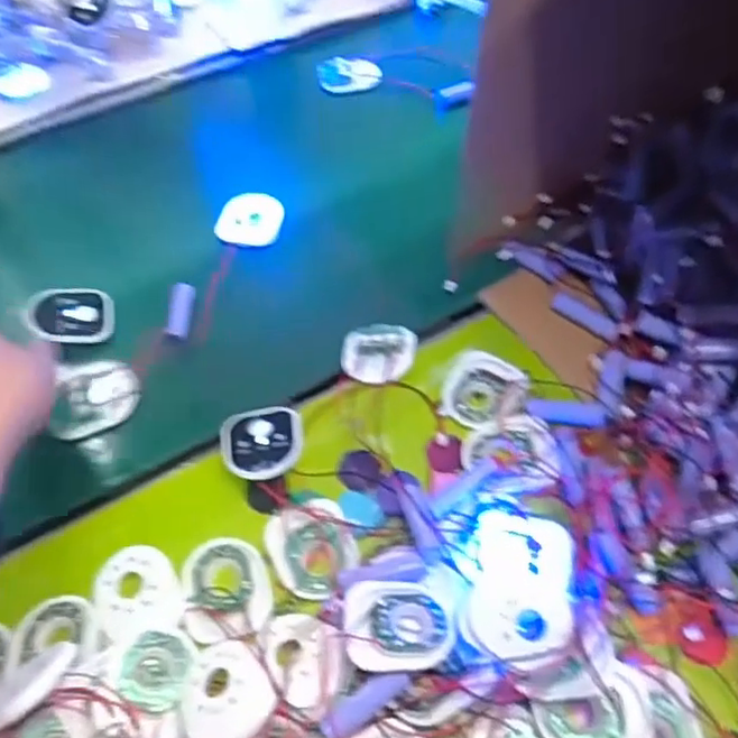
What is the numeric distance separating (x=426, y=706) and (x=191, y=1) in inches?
29.99

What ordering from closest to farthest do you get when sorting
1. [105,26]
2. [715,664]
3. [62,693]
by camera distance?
[62,693]
[715,664]
[105,26]

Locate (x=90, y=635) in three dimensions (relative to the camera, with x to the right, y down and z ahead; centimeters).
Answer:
(-15.6, 14.9, 38.9)

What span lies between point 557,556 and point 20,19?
74.7cm

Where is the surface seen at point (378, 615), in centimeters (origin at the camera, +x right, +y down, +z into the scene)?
(0.5, 13.1, 36.9)

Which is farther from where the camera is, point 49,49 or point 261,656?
point 49,49

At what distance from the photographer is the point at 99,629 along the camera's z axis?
1.281ft

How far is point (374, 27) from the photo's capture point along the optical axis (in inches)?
29.59

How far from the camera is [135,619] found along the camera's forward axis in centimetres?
38.8

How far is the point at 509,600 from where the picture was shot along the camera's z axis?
36.7 cm

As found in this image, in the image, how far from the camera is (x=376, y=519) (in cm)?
42.6

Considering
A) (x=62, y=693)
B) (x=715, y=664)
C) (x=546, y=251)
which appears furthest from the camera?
(x=546, y=251)

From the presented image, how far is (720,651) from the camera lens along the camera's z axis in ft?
1.254

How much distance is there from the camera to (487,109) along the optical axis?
415 millimetres

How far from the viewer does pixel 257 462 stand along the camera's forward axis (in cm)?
43.0

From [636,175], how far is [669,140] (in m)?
0.035

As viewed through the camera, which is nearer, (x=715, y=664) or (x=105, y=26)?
(x=715, y=664)

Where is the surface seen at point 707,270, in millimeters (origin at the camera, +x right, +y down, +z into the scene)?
(223, -65, 458)

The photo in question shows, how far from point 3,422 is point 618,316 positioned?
1.265ft

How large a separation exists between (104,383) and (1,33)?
0.516 m

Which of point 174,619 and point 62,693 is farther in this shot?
point 174,619

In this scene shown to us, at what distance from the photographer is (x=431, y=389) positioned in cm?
47.2

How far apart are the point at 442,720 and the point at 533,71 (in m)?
0.362
